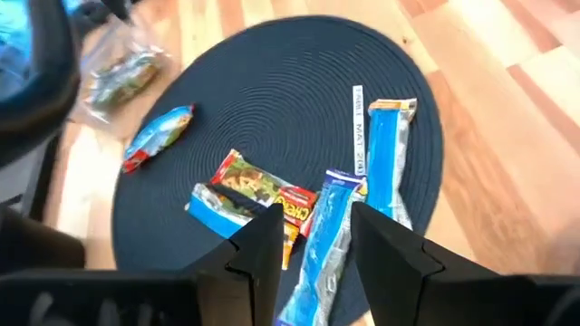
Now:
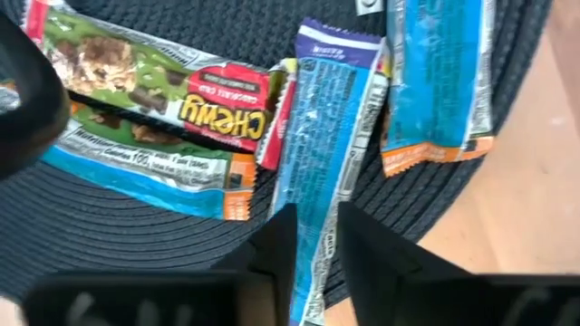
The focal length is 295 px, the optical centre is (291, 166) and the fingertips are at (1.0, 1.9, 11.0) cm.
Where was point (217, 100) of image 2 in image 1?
[289, 200]
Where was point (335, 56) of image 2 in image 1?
[340, 184]
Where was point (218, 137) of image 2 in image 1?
[286, 217]
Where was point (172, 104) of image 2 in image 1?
[271, 198]
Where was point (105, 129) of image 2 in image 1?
[232, 208]
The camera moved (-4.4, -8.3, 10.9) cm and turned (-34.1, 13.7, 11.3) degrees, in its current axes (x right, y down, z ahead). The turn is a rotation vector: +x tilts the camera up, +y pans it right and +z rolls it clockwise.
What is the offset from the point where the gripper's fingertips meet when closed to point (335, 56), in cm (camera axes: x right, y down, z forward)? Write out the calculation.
Match in image 1: (340, 184)
Lens distortion: small
With the camera's turn undone = (340, 184) rotated by (34.1, -13.7, -11.3) degrees = (253, -12)
Shift in x = 253 - 335 = -82 px
Pixels from centre = 253 - 291 = -38 px
Depth = (focal length * move right - pixels from centre * move ahead) / shift = (295 * (-4.4) - (-38) * 10.9) / (-82) = (-1298 - (-414.2)) / (-82) = -883.8 / (-82) = 10.8 cm
Right of the camera = (x - centre x) * depth / focal length = (335 - 291) * 10.8 / 295 = 1.6 cm
Down from the camera = (y - centre y) * depth / focal length = (56 - 166) * 10.8 / 295 = -4.0 cm
Offset = (right, down, depth) - fingertips = (1.6, -4.0, 10.8) - (1.0, 1.9, 11.0) = (0.6, -5.9, -0.2) cm
Between the fingers? no
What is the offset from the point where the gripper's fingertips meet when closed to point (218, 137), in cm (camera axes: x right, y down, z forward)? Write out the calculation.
Match in image 1: (286, 217)
Lens distortion: small
With the camera's turn undone = (286, 217) rotated by (34.1, -13.7, -11.3) degrees = (201, 40)
Shift in y = 40 - 137 = -97 px
Pixels from centre = 40 - 166 = -126 px
Depth = (focal length * move down - pixels from centre * move ahead) / shift = (295 * (-8.3) - (-126) * 10.9) / (-97) = (-2448.5 - (-1373.4)) / (-97) = -1075.1 / (-97) = 11.1 cm
Right of the camera = (x - centre x) * depth / focal length = (218 - 291) * 11.1 / 295 = -2.7 cm
Down from the camera = (y - centre y) * depth / focal length = (137 - 166) * 11.1 / 295 = -1.1 cm
Offset = (right, down, depth) - fingertips = (-2.7, -1.1, 11.1) - (1.0, 1.9, 11.0) = (-3.7, -3.0, 0.1) cm
Between the fingers? no
